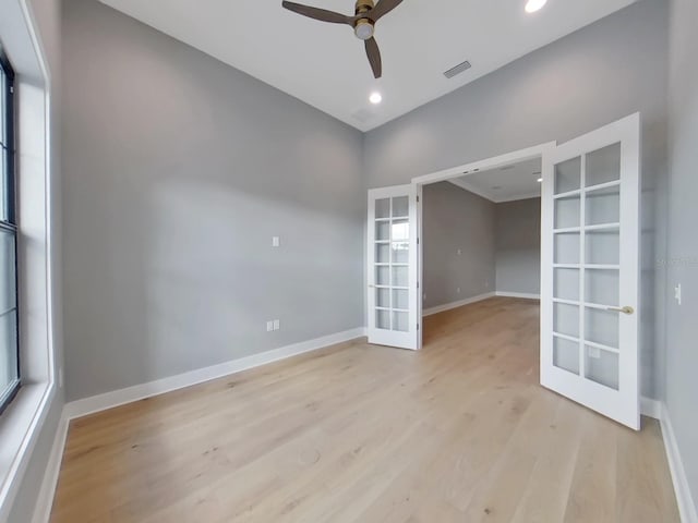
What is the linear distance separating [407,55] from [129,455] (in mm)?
3971

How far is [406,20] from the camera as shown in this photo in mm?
2340

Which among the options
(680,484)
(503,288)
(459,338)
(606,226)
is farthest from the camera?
(503,288)

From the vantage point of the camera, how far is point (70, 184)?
2.06m

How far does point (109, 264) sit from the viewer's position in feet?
7.32

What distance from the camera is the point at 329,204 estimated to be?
3920 mm

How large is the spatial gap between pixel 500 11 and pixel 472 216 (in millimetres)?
5778

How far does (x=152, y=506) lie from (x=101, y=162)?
7.91ft

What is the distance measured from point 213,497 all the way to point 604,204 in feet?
10.8

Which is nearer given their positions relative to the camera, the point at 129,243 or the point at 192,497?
the point at 192,497

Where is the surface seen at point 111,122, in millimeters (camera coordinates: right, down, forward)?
(-1957, -1147, 2248)

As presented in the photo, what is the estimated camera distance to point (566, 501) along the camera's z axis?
136 centimetres

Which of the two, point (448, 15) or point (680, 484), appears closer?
point (680, 484)

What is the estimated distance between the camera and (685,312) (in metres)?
1.42

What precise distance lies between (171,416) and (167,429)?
0.58 ft

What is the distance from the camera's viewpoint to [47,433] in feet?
4.63

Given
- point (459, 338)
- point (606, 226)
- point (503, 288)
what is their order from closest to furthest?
point (606, 226)
point (459, 338)
point (503, 288)

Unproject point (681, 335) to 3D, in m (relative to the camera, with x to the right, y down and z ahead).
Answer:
(1.83, 0.41, 1.50)

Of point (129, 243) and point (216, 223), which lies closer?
point (129, 243)

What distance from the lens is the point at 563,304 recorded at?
2.47m

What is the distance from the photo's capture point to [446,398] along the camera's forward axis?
2.40 m

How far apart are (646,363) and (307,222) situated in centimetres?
347

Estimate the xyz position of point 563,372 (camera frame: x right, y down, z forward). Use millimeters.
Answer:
(1891, 977, 2404)
